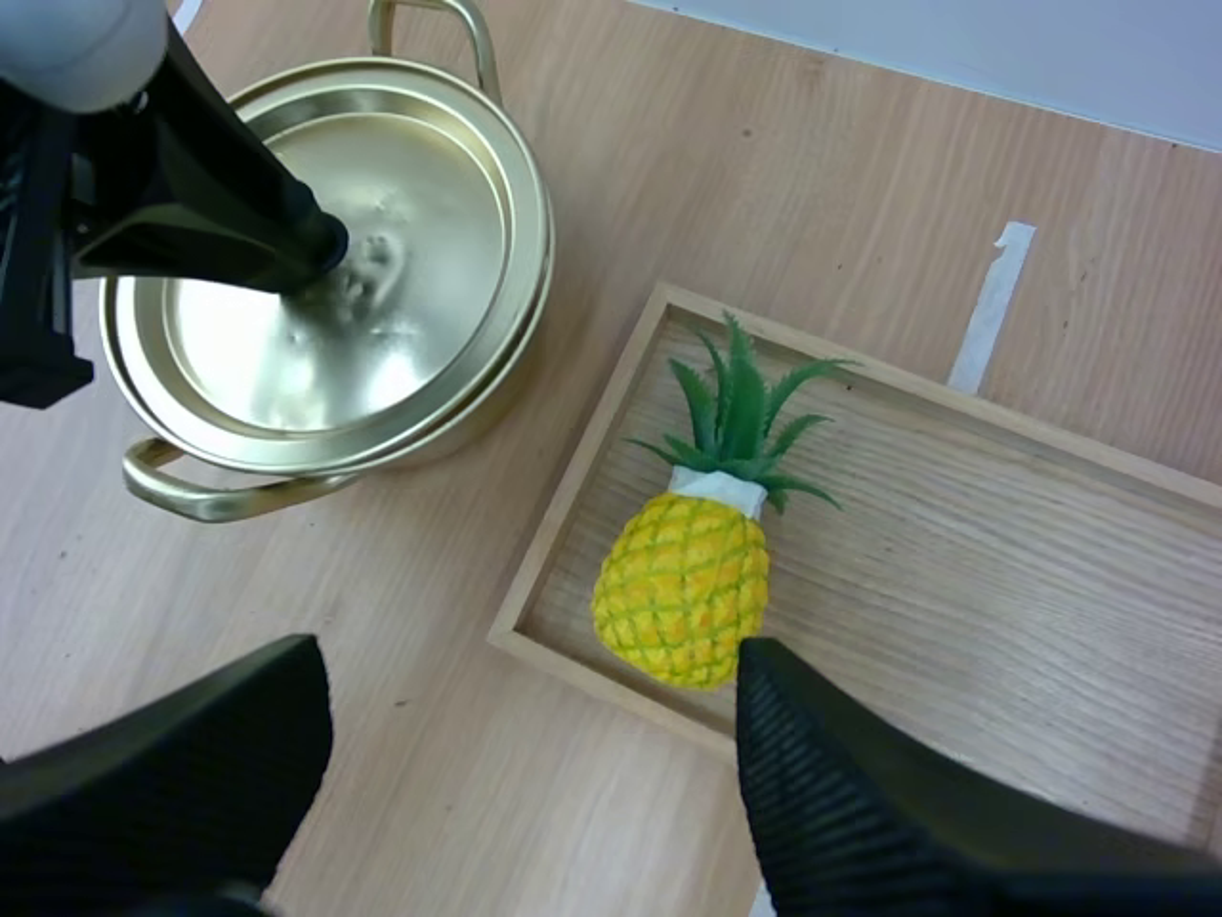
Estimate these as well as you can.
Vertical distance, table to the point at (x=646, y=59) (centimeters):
0.0
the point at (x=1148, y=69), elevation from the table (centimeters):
3.1
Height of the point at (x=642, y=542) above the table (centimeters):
5.9
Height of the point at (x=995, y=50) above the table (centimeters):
2.4
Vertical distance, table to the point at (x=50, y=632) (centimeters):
0.0
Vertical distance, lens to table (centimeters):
30.2
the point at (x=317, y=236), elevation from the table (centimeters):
9.1
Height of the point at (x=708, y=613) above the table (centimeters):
6.4
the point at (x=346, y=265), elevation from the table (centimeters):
7.6
